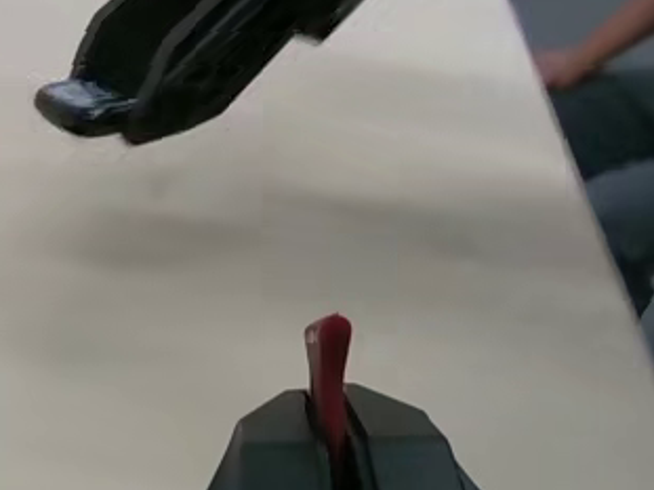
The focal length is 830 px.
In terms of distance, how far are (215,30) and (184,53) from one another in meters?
0.01

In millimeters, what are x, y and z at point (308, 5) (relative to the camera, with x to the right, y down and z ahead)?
(-8, -73, 261)

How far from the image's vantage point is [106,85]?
0.27 meters

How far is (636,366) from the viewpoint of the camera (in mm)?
325

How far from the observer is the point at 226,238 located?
0.33 m

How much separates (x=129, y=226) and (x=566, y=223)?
0.21m

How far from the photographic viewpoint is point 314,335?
8.6 cm

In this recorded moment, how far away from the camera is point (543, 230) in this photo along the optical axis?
0.40 meters

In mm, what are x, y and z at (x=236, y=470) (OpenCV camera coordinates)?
(-9, 20, 72)

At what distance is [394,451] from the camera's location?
0.249ft

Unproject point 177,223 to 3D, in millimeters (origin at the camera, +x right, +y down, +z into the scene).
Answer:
(-63, -9, 334)

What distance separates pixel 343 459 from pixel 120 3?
0.23 metres

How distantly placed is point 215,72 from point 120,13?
4.9cm

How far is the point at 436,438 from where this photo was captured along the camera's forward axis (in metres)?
0.08

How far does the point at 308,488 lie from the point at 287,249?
267 millimetres

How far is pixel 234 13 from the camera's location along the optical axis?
0.803ft

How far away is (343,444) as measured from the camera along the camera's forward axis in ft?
0.27
